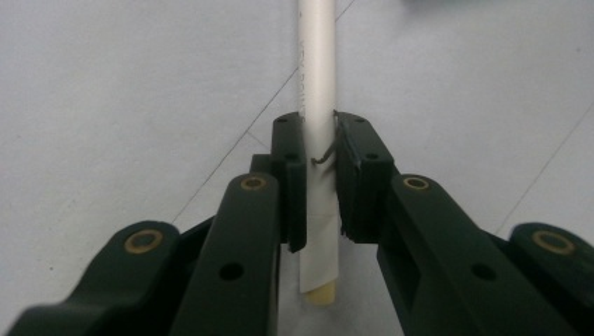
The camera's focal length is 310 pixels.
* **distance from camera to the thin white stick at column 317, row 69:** 0.100 meters
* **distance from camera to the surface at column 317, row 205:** 0.098 meters
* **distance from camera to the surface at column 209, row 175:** 0.108 meters
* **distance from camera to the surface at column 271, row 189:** 0.076 meters
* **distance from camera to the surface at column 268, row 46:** 0.111 meters
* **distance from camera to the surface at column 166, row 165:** 0.108 meters
